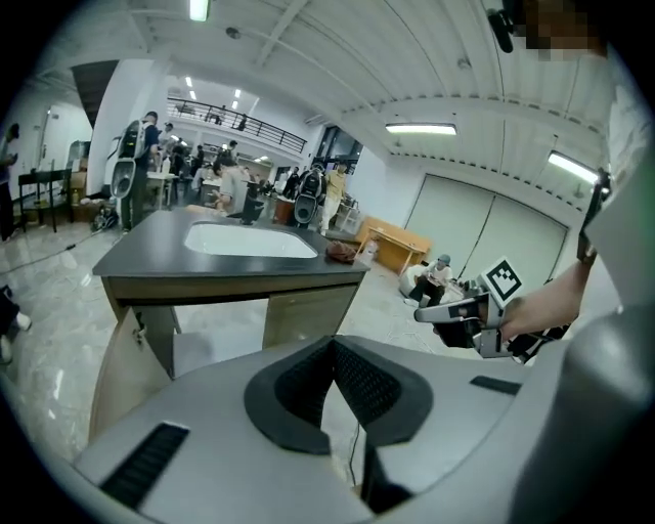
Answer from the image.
camera range to point x=297, y=150: 6.1 metres
point x=442, y=291 camera distance: 2.0 metres
point x=297, y=150 to point x=370, y=186 dist: 4.2 metres
range point x=254, y=261 to point x=440, y=239: 3.9 metres
straight-line distance point x=228, y=230 to point x=442, y=291: 2.6 metres
more distant of point x=228, y=230 / point x=440, y=239: point x=440, y=239
deeper object, point x=370, y=186 vs point x=454, y=183: point x=370, y=186
point x=254, y=261 depth estimate: 0.4 metres
